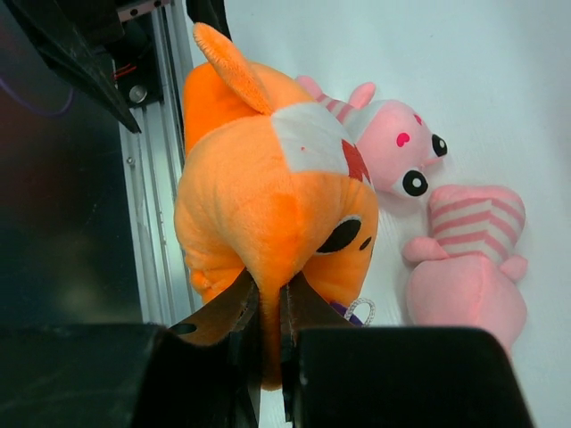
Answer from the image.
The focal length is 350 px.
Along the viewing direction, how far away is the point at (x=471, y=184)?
42.2 centimeters.
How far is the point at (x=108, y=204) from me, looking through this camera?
51.2 centimeters.
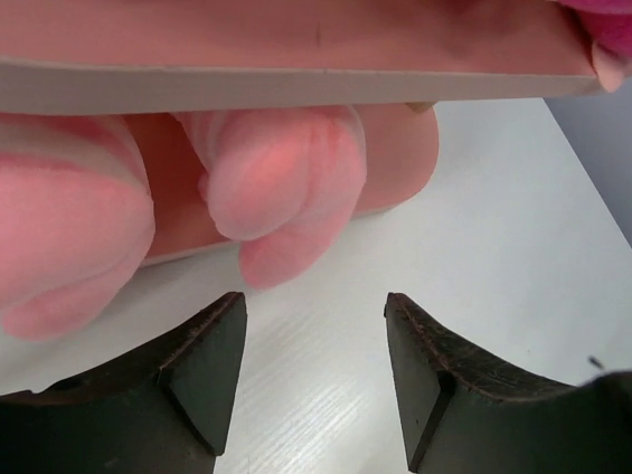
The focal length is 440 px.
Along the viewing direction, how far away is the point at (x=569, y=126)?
59.2 centimeters.
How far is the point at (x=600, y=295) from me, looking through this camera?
48.5 centimeters.
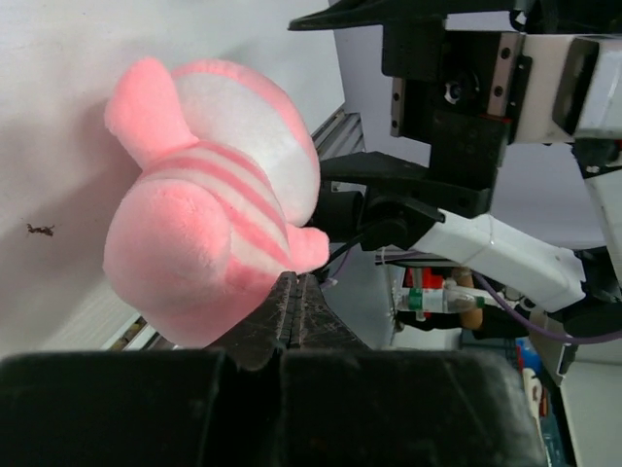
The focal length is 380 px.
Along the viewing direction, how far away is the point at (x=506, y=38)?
20.0 centimeters.
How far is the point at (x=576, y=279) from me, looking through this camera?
41.8 centimeters.
